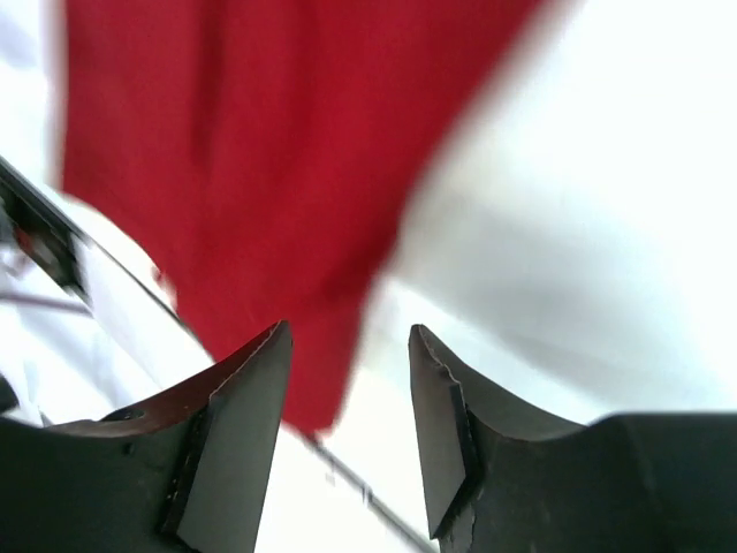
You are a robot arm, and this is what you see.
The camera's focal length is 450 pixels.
Q: If I'm looking through this camera, how far away is the spot at 118,130? Reply in plain English.
A: From the lens, the spot at 118,130 is about 258mm away.
Q: How far into the scene is the spot at 116,377, counting from the camera? Reply in plain English.
A: Along the camera's viewing axis, the spot at 116,377 is 443mm out.
Q: Is the spot at 682,393 farther from the camera than the spot at 23,263, or is it the other way around? Reply in plain English.
A: Between the spot at 682,393 and the spot at 23,263, the more distant from the lens is the spot at 23,263.
